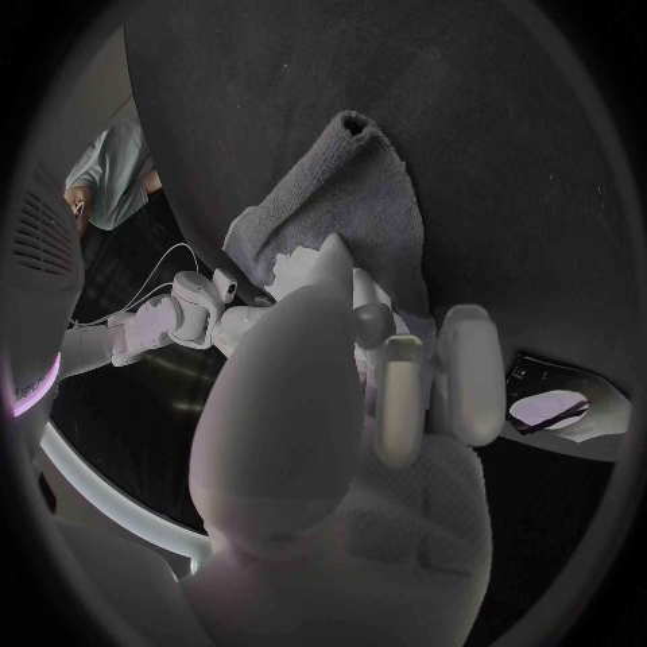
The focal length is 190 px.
In this picture, how far from the camera is the surface at (x=411, y=271)? Roughly is fine.
10 cm
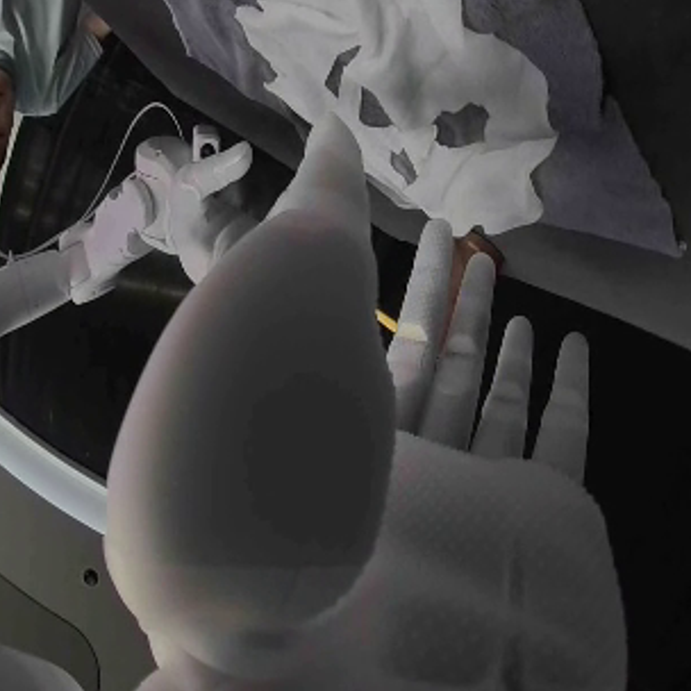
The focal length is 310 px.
In this picture, how far from the camera is the surface at (x=496, y=194)? Roughly is fine.
17 cm
